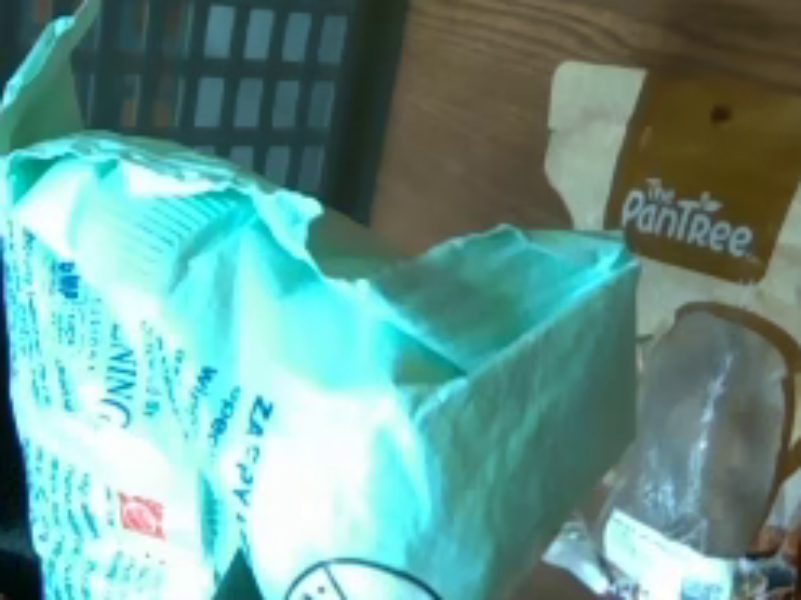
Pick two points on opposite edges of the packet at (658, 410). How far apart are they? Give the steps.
Physical size ~ 20.4 cm
Edges: (596, 588), (771, 92)
Size in pixels = sqrt((771 - 596)**2 + (588 - 92)**2) = 526 px
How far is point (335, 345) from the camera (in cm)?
8.0
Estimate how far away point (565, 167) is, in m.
0.41
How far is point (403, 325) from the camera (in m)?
0.08
